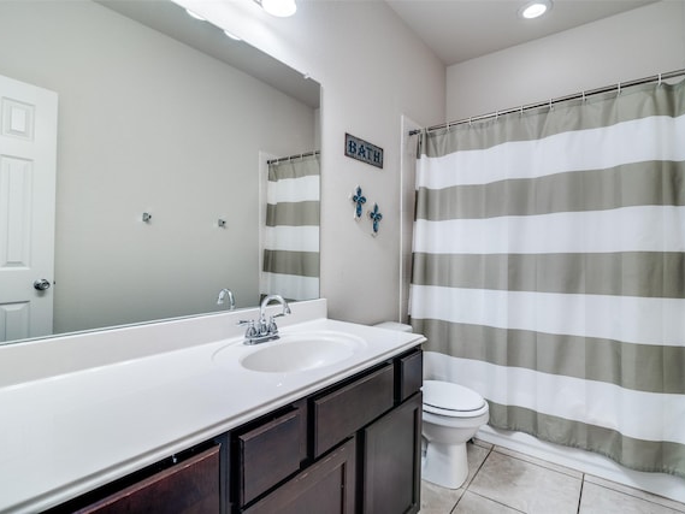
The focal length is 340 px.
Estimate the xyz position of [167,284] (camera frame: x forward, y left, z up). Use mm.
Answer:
(1131, 594, -94)

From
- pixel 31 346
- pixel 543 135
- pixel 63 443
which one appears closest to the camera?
pixel 63 443

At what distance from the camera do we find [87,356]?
905 millimetres

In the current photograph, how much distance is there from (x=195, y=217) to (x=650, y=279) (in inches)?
79.8

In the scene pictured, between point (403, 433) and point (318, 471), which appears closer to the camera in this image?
point (318, 471)

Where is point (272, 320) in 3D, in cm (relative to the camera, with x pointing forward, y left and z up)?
(129, 27, -24)

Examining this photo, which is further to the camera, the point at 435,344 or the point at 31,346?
the point at 435,344

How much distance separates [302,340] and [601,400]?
1588 millimetres

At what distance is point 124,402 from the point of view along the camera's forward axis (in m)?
0.71

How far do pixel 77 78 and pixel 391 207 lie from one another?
1.64m

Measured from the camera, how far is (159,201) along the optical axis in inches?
43.9

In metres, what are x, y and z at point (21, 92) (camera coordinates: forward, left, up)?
(0.84, 0.82, 0.42)

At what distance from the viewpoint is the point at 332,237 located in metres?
1.72

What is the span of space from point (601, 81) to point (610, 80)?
0.17ft

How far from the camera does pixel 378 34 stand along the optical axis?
2029 mm

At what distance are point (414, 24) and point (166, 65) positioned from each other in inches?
71.7

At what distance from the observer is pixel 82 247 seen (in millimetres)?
946

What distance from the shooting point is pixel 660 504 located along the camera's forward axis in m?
1.60

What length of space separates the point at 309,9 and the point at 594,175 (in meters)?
1.64

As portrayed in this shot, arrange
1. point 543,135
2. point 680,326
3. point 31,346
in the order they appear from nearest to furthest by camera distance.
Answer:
1. point 31,346
2. point 680,326
3. point 543,135

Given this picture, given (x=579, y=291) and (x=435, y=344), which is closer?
(x=579, y=291)

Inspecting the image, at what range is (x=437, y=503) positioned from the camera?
62.5 inches

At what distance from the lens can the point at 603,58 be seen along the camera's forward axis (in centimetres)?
226
